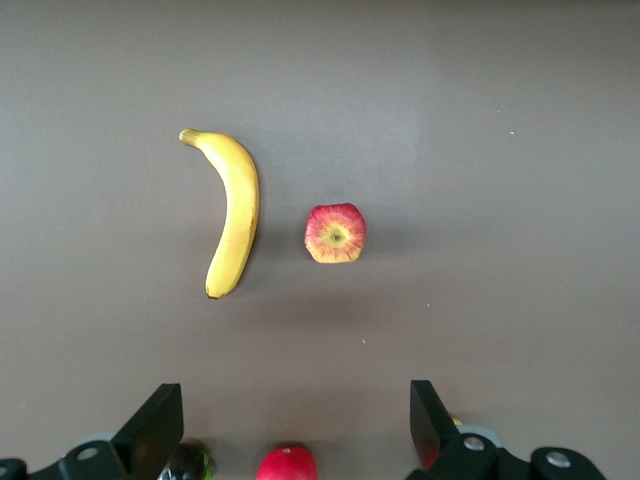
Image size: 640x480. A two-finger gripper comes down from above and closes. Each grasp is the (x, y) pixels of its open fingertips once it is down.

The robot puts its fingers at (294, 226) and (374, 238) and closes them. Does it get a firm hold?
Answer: Yes

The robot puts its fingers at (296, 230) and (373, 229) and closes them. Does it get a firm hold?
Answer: Yes

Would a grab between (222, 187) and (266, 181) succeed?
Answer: Yes

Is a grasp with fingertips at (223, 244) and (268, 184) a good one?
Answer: No

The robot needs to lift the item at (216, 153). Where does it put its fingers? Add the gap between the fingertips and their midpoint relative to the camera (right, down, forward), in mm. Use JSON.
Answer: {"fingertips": [[220, 211], [271, 203]], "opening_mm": 60, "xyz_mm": [-87, -41, 440]}

